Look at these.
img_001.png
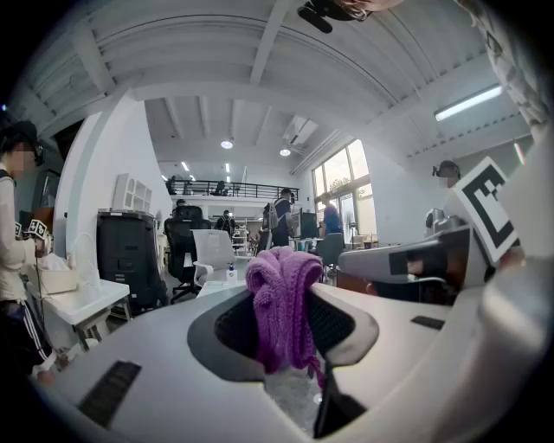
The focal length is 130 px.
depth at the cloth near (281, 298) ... 77 mm
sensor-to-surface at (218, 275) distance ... 1113 mm
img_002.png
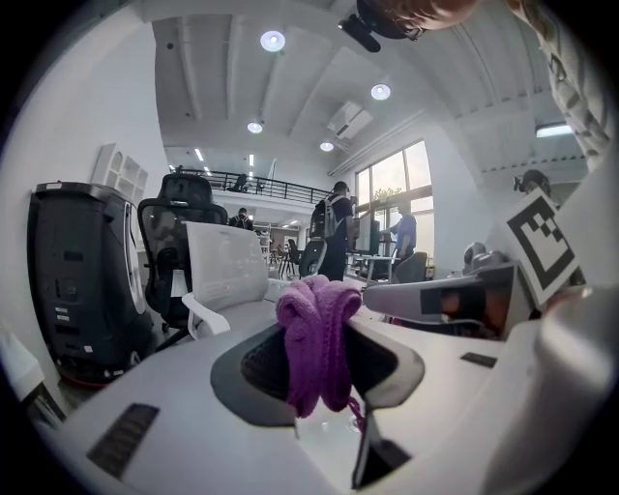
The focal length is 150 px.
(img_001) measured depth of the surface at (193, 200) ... 5450 mm
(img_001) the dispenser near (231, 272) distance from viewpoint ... 824 mm
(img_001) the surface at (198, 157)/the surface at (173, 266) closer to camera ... The surface at (173, 266)
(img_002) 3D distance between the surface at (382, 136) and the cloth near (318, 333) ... 5703 mm
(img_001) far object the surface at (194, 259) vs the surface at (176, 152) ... The surface at (176, 152)
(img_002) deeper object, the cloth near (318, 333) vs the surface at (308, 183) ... The surface at (308, 183)
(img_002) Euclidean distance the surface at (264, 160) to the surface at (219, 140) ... 2074 mm
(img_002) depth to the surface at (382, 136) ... 3834 mm
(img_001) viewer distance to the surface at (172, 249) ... 1188 mm
